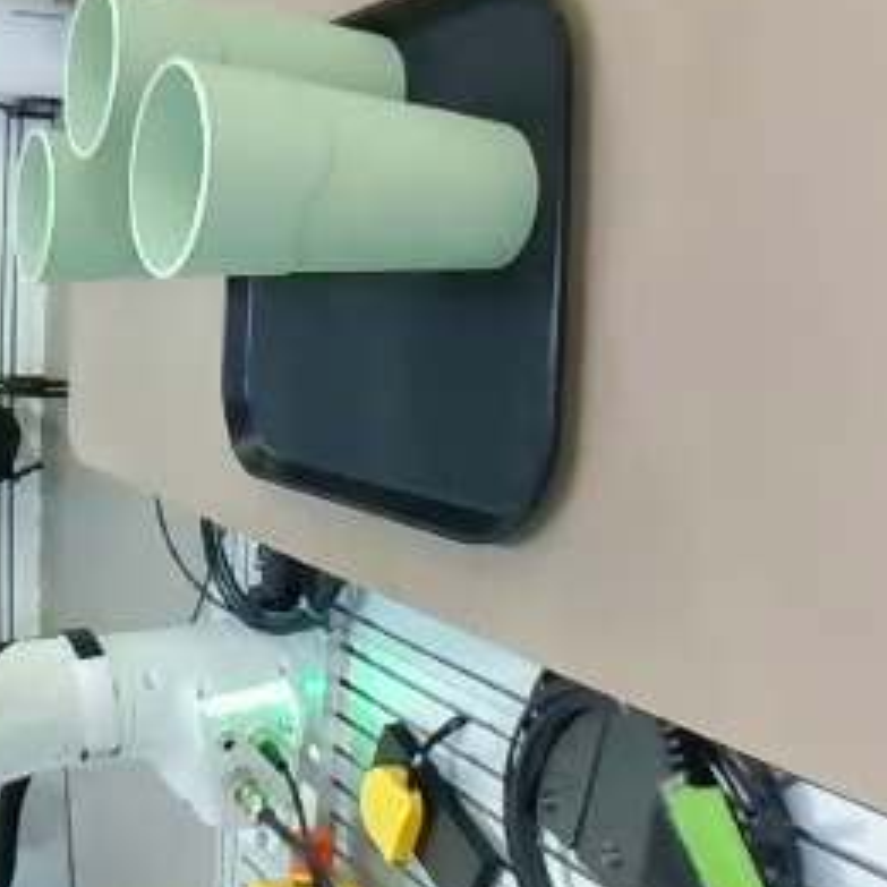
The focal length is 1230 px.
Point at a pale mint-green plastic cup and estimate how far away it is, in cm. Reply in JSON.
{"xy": [263, 175], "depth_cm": 44.7}
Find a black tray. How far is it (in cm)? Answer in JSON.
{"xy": [399, 395], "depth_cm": 62.4}
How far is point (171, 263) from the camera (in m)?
0.488
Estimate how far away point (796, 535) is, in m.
0.391
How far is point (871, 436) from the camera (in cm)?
36.2
